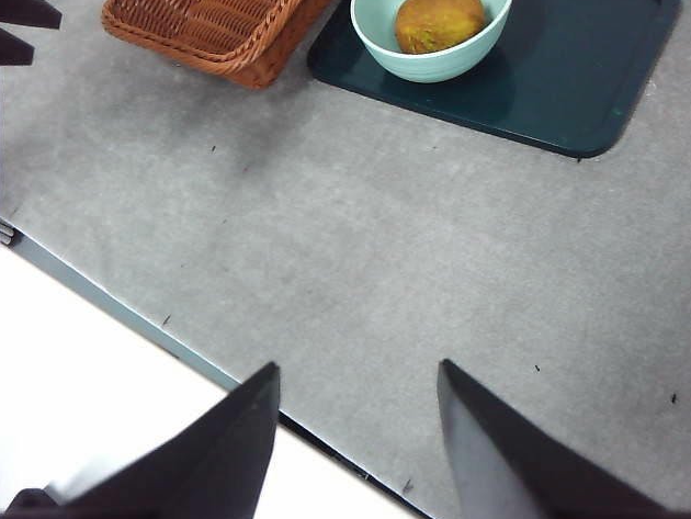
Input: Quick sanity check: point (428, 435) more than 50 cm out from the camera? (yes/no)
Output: No
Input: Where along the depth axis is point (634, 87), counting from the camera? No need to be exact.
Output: 35 cm
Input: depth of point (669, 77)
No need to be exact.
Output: 35 cm
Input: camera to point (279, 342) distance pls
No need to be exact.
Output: 36 cm
